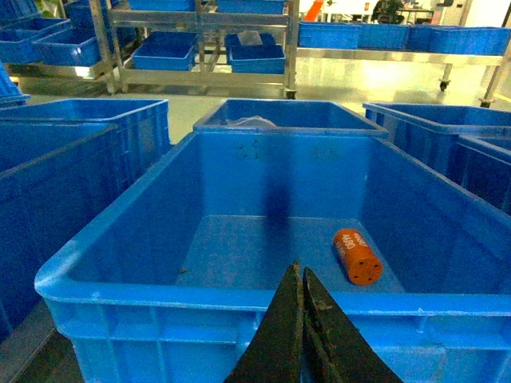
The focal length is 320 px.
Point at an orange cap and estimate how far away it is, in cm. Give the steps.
Position in the image: (357, 255)
Edge pixels: (337, 232), (373, 282)
Apparent span = √((373 − 337)² + (282 − 232)²) = 62 px
Actual span ≈ 8.1 cm
Distance = focal length × actual span / apparent span = 320 × 8.1 / 62 = 41.8 cm
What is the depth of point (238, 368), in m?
0.07
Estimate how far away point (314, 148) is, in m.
0.55
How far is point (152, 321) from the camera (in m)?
0.16
